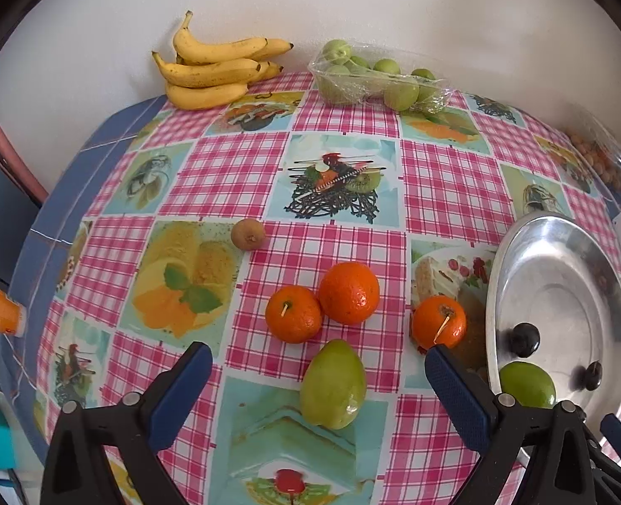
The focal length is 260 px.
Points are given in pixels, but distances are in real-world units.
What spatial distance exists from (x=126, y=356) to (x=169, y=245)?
0.111 m

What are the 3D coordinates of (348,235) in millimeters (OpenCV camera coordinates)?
(30, -14, 202)

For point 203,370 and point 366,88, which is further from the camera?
point 366,88

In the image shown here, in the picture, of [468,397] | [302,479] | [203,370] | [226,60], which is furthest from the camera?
[226,60]

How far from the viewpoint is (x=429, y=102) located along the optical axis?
0.811ft

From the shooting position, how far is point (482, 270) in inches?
6.91

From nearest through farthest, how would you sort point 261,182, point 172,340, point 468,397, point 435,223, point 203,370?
point 468,397, point 203,370, point 172,340, point 435,223, point 261,182

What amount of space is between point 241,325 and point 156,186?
20.7 cm

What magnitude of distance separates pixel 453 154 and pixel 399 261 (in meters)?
0.156

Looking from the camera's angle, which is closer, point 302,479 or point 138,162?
point 302,479

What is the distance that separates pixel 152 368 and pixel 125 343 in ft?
0.134

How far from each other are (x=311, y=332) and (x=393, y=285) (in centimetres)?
7.1

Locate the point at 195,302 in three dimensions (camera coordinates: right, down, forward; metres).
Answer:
(-0.092, 0.039, 0.187)

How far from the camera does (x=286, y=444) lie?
0.132m

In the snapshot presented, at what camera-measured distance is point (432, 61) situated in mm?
293

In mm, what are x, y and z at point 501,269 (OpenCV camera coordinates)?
(132, 9, 142)

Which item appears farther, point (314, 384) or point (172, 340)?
point (172, 340)

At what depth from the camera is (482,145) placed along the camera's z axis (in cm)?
24.3

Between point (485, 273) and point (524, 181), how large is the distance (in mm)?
155

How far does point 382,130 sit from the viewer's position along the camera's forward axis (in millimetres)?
260

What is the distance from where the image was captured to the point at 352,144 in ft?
0.829

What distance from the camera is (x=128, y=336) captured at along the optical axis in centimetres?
17.7

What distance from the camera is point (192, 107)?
0.332 m
